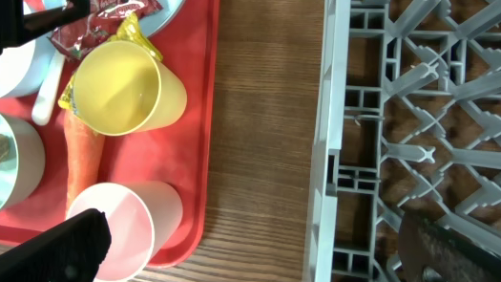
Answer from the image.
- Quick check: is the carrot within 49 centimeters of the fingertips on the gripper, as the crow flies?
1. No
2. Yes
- 2
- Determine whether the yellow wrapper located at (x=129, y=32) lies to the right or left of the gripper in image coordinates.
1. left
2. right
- 1
